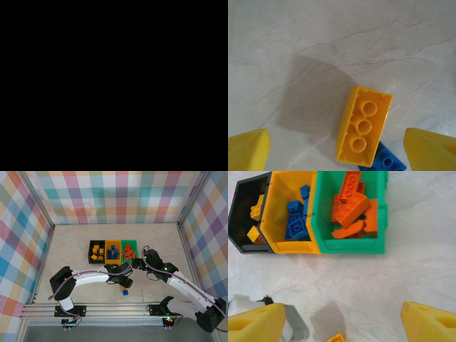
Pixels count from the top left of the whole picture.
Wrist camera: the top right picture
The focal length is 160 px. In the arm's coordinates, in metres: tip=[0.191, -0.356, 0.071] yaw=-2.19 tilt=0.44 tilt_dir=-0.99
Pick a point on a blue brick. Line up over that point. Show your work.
Blue brick: pixel (386, 163)
Where the gripper would land: (326, 112)
Error right in the image ≈ 0.050 m
Error up in the image ≈ -0.043 m
Image right, in the arm's axes = (cos(yaw), sin(yaw)) = (cos(-2.19), sin(-2.19)) = (-0.580, -0.814)
Image up, in the arm's axes = (-sin(yaw), cos(yaw)) = (0.814, -0.580)
Move = error right × image right + error up × image up = 0.050 × (-0.580, -0.814) + (-0.043) × (0.814, -0.580) = (-0.064, -0.016) m
Goal = tip + move = (0.191, -0.356) + (-0.064, -0.016) = (0.127, -0.372) m
Length of the move = √((-0.064)² + (-0.016)²) = 0.066 m
Lined up to begin with (within 0.02 m)? 0.066 ≥ 0.02, so no
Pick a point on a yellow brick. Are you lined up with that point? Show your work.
Yellow brick: pixel (364, 127)
Where the gripper would land: (326, 112)
Error right in the image ≈ 0.030 m
Error up in the image ≈ -0.009 m
Image right, in the arm's axes = (cos(yaw), sin(yaw)) = (cos(-2.19), sin(-2.19)) = (-0.580, -0.814)
Image up, in the arm's axes = (-sin(yaw), cos(yaw)) = (0.814, -0.580)
Move = error right × image right + error up × image up = 0.030 × (-0.580, -0.814) + (-0.009) × (0.814, -0.580) = (-0.025, -0.019) m
Goal = tip + move = (0.191, -0.356) + (-0.025, -0.019) = (0.166, -0.375) m
Length of the move = √((-0.025)² + (-0.019)²) = 0.031 m
Lined up (within 0.02 m)? 0.031 ≥ 0.02, so no
